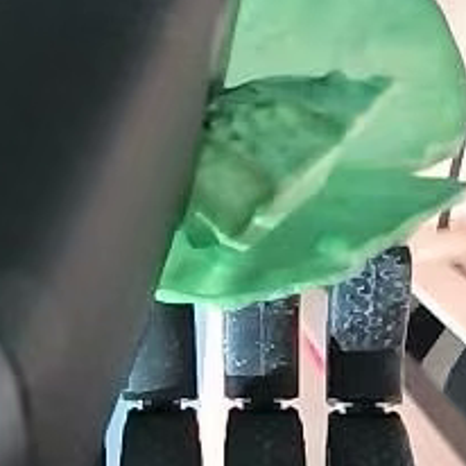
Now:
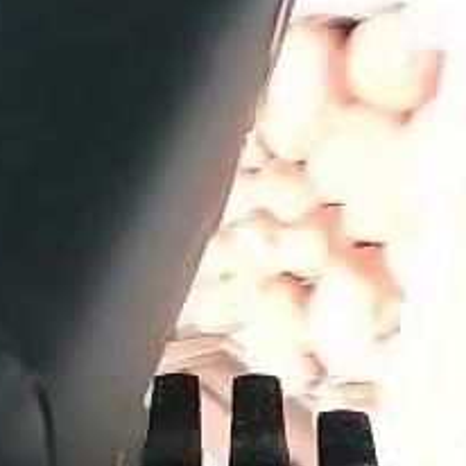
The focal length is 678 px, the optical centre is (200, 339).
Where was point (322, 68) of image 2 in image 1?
out of view
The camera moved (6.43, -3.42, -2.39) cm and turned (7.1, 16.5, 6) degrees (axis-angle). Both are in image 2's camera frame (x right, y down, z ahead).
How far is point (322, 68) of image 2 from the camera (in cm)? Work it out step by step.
Same point in image 1: out of view, so can't triangulate
Depth: about 43.3 cm
